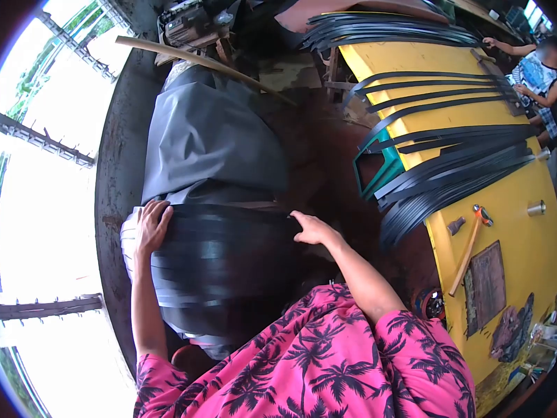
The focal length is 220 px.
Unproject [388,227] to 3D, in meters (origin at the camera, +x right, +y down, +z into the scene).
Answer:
(0.379, 0.062, 0.669)

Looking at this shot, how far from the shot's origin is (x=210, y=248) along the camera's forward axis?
59.4 cm

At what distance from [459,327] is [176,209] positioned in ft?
3.291

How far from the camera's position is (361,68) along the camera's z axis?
2.337 ft

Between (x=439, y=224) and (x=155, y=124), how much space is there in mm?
1153

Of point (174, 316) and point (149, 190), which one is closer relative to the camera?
point (174, 316)

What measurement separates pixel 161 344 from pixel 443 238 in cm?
83.0

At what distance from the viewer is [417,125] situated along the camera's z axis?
0.614 metres

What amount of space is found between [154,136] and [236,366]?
34.19 inches

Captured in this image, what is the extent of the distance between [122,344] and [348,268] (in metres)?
0.849

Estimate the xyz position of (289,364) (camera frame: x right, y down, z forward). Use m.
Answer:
(0.012, 0.219, 0.244)

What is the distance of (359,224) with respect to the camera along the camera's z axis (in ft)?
4.138

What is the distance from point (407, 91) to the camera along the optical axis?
0.641m

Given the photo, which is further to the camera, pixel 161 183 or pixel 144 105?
pixel 144 105

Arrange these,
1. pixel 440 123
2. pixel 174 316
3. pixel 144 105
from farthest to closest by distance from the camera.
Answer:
pixel 144 105 > pixel 440 123 > pixel 174 316

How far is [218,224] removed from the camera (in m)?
0.611

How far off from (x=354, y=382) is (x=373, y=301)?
201mm

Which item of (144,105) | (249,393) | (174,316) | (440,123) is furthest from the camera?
(144,105)

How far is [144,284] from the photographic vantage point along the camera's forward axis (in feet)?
1.255

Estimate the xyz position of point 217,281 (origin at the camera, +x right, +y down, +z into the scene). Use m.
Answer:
(-0.185, 0.214, 0.594)

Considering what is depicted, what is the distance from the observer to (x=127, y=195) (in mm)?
838

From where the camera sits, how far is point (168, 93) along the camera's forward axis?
0.743 m

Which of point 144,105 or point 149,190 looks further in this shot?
point 144,105
